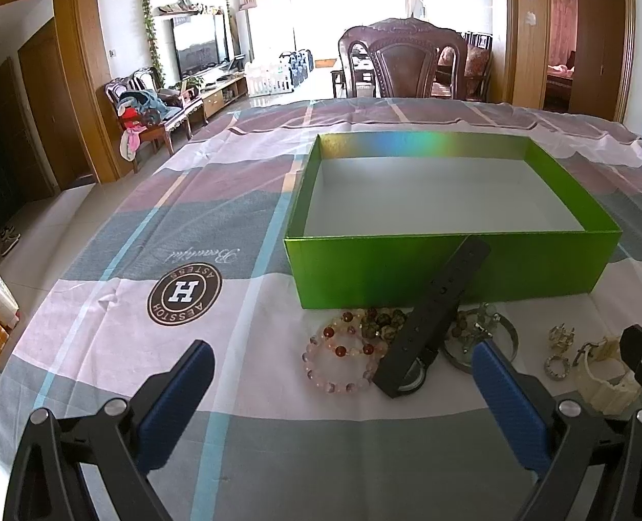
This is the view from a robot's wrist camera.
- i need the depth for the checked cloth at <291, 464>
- roughly 16.3 centimeters
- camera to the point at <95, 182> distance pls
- roughly 279.1 centimeters
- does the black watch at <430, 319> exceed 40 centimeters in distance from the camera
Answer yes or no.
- no
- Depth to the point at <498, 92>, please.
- roughly 190.5 centimeters
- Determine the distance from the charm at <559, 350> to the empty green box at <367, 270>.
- roughly 16.8 centimeters
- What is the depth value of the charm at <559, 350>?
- roughly 18.5 centimeters
